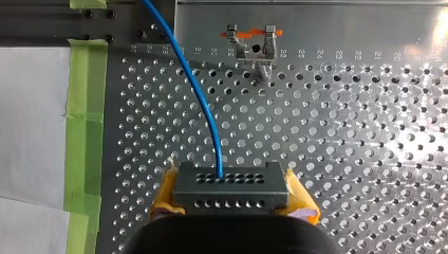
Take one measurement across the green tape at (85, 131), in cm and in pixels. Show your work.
True size ~ 4.8 cm
Edge pixels: (65, 145), (101, 147)
Size in the image = sqrt((101 - 65)**2 + (147 - 145)**2) = 36 px
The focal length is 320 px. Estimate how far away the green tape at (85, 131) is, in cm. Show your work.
Distance = focal length * true size / size in the image = 320 * 4.8 / 36 = 42.7 cm
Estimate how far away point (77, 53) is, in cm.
40.2
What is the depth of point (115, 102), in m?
0.40
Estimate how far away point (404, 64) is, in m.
0.34
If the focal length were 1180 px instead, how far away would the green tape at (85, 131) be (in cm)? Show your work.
Distance = focal length * true size / size in the image = 1180 * 4.8 / 36 = 157.3 cm
